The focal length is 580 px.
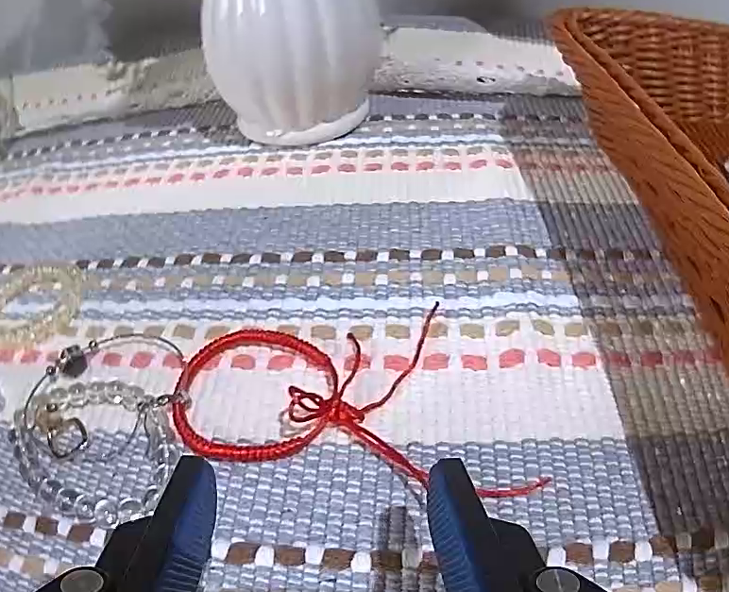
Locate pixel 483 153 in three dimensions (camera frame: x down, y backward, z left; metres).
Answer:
(-0.072, -0.284, -0.061)

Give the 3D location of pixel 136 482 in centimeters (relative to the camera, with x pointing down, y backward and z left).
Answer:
(5.6, -15.9, 6.8)

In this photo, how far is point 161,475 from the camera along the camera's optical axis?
16.1 centimetres

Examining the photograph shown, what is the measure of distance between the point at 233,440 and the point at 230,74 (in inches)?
7.34

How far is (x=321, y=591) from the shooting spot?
5.27 inches

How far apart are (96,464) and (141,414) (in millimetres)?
23

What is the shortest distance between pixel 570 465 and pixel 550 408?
0.021m

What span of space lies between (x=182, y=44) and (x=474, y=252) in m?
0.287

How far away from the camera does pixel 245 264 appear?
232mm

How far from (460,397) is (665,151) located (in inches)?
4.06

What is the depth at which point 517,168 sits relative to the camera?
0.895ft

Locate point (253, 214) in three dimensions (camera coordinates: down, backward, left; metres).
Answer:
(-0.037, -0.257, 0.050)

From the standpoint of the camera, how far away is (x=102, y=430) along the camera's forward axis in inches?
6.84

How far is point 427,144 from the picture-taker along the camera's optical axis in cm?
29.5

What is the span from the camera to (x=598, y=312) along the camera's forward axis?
20.0 centimetres

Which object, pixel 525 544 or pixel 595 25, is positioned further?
pixel 595 25

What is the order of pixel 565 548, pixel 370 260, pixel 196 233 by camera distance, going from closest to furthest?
pixel 565 548, pixel 370 260, pixel 196 233

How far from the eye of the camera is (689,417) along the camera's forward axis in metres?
0.164

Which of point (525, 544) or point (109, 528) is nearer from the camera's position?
point (525, 544)

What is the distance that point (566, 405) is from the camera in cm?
17.1

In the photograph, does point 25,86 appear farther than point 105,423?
Yes

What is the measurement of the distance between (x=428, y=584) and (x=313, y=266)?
13.2 centimetres

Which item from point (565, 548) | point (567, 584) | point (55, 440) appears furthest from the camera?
point (55, 440)
